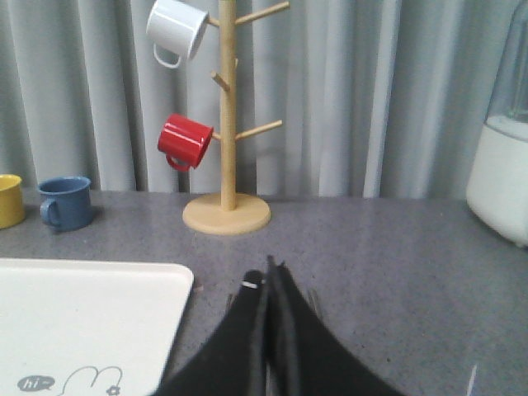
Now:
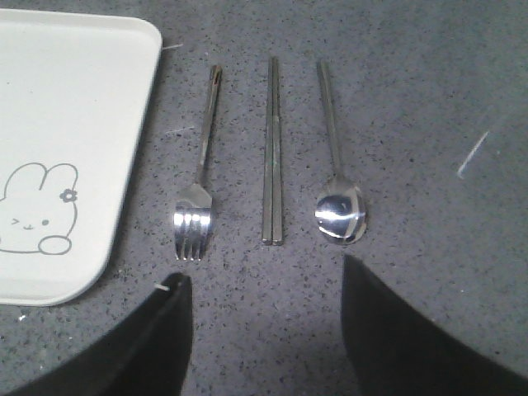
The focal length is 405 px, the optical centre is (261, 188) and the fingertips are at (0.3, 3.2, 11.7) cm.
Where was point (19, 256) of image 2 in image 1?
out of view
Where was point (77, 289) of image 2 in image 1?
out of view
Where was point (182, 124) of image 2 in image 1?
[205, 335]
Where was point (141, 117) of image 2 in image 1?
[175, 330]
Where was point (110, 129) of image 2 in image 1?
[149, 340]
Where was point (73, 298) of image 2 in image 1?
out of view
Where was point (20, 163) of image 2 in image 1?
[78, 367]
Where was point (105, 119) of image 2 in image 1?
[146, 333]
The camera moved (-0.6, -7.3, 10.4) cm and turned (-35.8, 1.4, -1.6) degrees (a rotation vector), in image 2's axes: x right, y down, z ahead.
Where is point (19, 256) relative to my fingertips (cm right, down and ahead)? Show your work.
Same point in image 1: out of view, so can't triangulate
Estimated depth ≈ 26.1 cm
Right of the camera ≈ -15.4 cm
Down from the camera ≈ 4.3 cm
Offset = (right, down, depth) - fingertips = (-15.4, 4.3, 26.1) - (0.3, 3.2, 11.7) = (-15.7, 1.1, 14.4) cm
If I closed now, would that point be between the fingertips? no
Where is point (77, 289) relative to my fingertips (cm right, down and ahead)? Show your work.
Same point in image 1: out of view, so can't triangulate
Estimated depth ≈ 23.9 cm
Right of the camera ≈ -10.7 cm
Down from the camera ≈ 5.9 cm
Offset = (right, down, depth) - fingertips = (-10.7, 5.9, 23.9) - (0.3, 3.2, 11.7) = (-11.0, 2.7, 12.2) cm
If I closed now, would that point be between the fingertips? no
